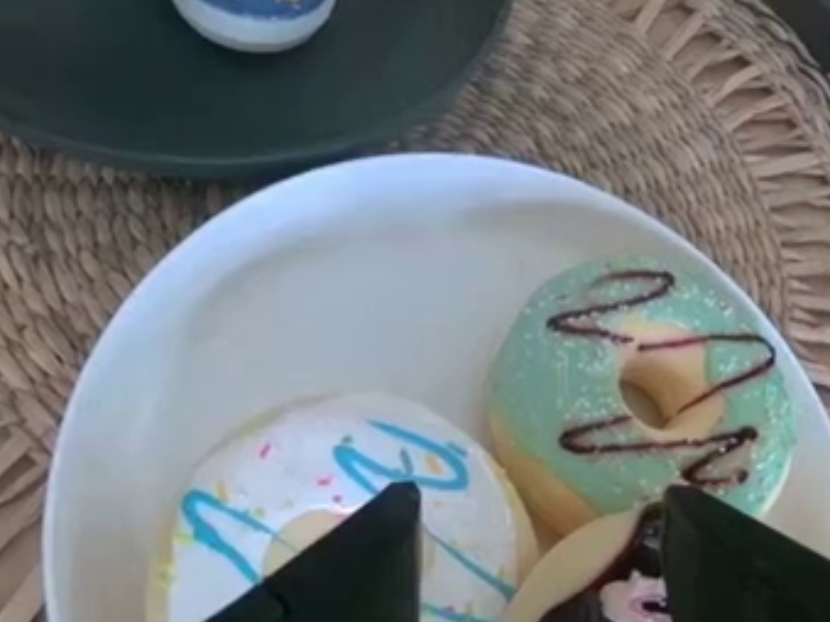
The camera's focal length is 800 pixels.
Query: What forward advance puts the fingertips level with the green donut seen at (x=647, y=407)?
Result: 9.6 cm
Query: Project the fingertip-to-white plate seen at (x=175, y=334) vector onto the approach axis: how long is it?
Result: 8.9 cm
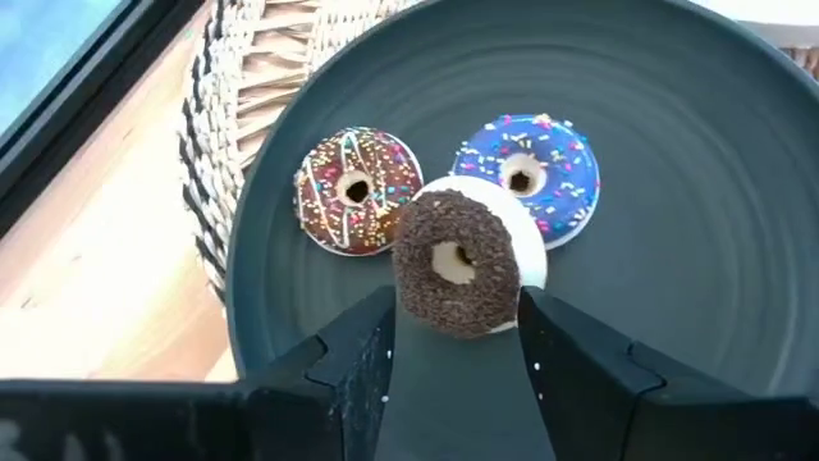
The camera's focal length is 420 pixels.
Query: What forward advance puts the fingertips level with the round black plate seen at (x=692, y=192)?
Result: 4.2 cm
